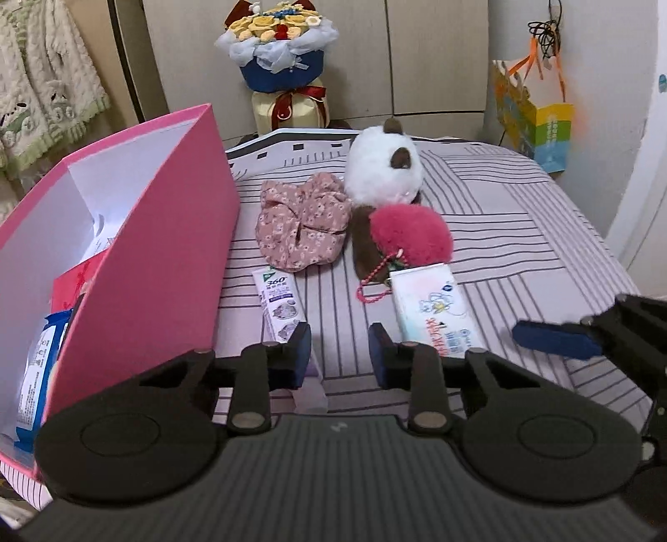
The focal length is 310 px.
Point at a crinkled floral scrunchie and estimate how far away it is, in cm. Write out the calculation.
Pixel: (302, 227)
Edge pixels: (254, 230), (351, 215)
Size in pixels = √((351 - 254)² + (230 - 215)²) = 98 px
Real size ≈ 8.0 cm
Distance = focal length · real size / size in pixels = 310 · 8.0 / 98 = 25.3 cm
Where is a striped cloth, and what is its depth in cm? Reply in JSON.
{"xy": [521, 234], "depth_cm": 25.1}
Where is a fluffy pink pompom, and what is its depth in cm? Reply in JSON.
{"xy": [411, 236], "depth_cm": 21.0}
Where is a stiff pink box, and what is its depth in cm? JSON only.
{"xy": [167, 259], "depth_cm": 14.8}
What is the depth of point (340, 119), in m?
0.884
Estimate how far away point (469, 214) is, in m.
0.270
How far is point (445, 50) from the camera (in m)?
0.766
